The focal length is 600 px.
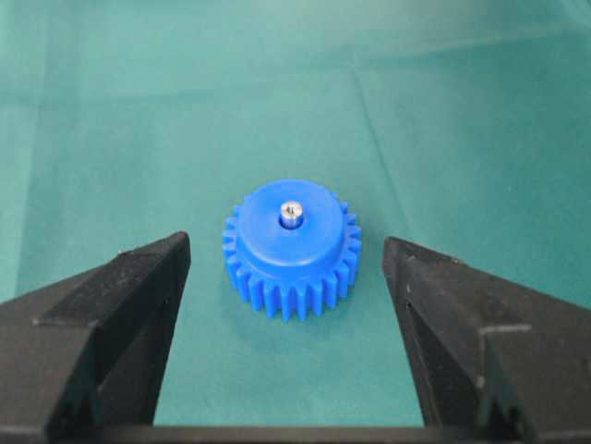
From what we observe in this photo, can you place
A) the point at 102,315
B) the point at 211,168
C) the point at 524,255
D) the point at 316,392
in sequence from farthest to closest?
the point at 211,168 → the point at 524,255 → the point at 316,392 → the point at 102,315

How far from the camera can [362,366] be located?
325 millimetres

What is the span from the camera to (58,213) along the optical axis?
39.0 cm

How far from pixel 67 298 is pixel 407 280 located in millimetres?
77

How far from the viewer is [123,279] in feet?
0.374

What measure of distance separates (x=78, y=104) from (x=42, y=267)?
14.4 cm

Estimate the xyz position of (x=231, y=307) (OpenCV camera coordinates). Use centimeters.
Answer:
(-3.5, 4.4, 34.8)

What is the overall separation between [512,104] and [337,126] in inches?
5.11

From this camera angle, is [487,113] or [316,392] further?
[487,113]

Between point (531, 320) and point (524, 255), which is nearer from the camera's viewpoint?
point (531, 320)

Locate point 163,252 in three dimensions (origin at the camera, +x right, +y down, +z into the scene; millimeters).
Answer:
(-28, 5, 131)

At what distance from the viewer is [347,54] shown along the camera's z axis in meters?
0.474

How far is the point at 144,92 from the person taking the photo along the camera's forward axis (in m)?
0.455

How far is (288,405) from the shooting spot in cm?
31.4

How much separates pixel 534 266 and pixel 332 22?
0.262m

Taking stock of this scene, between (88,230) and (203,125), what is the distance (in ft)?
0.371

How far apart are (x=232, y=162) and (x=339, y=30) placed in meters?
0.161

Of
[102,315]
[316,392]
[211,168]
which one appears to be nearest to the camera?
[102,315]

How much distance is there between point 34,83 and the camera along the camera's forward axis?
46.3 centimetres

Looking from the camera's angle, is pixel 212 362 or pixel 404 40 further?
pixel 404 40

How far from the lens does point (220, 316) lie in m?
0.345

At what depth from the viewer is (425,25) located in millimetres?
491

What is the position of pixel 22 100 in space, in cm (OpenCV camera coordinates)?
(-20.3, -9.9, 45.3)
